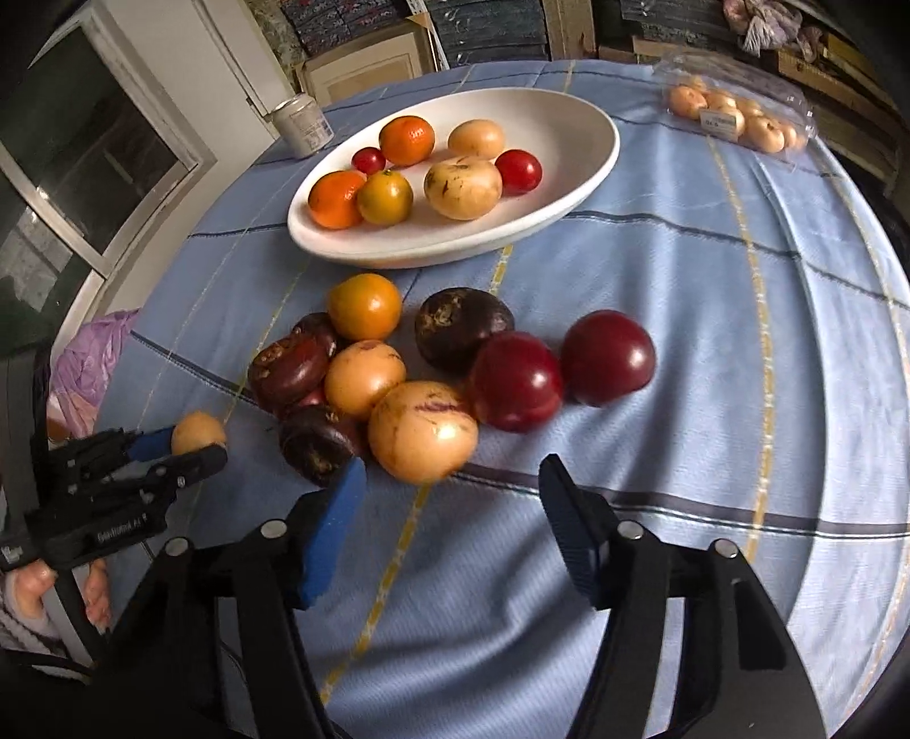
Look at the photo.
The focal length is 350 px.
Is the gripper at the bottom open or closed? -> The gripper is open.
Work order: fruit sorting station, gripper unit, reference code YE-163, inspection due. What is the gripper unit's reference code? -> The reference code is YE-163.
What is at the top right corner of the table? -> A clear plastic container of round, pale orange items
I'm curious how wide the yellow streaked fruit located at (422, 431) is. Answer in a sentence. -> Edge to edge, the yellow streaked fruit located at (422, 431) spans 4.2 cm.
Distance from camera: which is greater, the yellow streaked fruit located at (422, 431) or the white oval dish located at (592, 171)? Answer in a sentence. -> Comparing the yellow streaked fruit located at (422, 431) with the white oval dish located at (592, 171), the object at greater depth is the white oval dish.
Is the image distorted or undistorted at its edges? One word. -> Distorted
